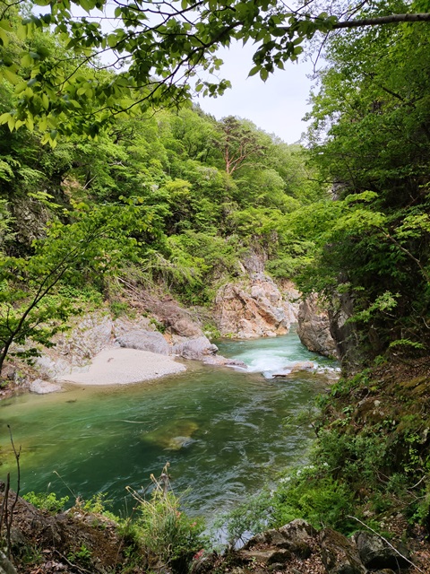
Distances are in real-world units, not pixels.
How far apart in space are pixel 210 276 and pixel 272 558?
21250mm

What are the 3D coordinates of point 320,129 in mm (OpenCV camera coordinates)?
(2393, -3574, 7121)

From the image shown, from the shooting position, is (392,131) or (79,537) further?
(392,131)

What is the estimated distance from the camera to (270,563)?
2.54 meters

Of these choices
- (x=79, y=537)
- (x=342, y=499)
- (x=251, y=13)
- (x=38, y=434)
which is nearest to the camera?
(x=251, y=13)

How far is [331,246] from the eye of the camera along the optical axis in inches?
263

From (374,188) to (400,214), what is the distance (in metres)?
1.74

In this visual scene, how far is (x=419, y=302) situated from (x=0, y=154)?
651 inches

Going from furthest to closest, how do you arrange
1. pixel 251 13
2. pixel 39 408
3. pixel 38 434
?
pixel 39 408
pixel 38 434
pixel 251 13

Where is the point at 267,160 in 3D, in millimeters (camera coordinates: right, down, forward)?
(4906, -11783, 29328)

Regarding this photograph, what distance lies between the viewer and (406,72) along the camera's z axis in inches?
193

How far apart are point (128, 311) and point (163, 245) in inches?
229

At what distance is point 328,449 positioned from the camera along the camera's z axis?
14.3 ft

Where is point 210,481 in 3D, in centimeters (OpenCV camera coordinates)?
(-7, 338, 546)

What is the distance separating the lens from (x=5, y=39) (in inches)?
53.7

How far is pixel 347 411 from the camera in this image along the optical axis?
16.5ft

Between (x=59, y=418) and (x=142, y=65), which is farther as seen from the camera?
(x=59, y=418)

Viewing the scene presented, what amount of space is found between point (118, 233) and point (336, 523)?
427cm

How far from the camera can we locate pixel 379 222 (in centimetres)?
420

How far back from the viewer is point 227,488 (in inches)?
205

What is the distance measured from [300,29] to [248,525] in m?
4.51

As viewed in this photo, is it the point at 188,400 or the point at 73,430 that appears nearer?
the point at 73,430

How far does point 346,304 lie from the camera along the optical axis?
282 inches
